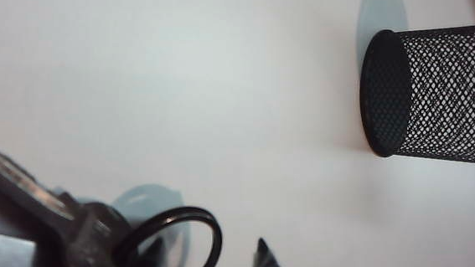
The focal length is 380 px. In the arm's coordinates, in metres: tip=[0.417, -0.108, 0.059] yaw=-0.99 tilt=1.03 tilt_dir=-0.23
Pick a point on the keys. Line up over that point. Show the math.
Keys: pixel (77, 247)
Where the gripper would land: (162, 240)
Gap right in the picture ≈ -0.022 m
Gap up in the picture ≈ 0.001 m
Picture right, in the arm's axes = (cos(yaw), sin(yaw)) = (cos(-0.99), sin(-0.99)) = (0.549, -0.836)
Picture up, in the arm's axes = (-sin(yaw), cos(yaw)) = (0.836, 0.549)
Move = gap right × picture right + gap up × picture up = -0.022 × (0.549, -0.836) + 0.001 × (0.836, 0.549) = (-0.011, 0.019) m
New position = tip + move = (0.417, -0.108) + (-0.011, 0.019) = (0.406, -0.089) m
Distance to move = √((-0.011)² + 0.019²) = 0.022 m
Lined up already (within 0.02 m)? 0.022 ≥ 0.02, so no
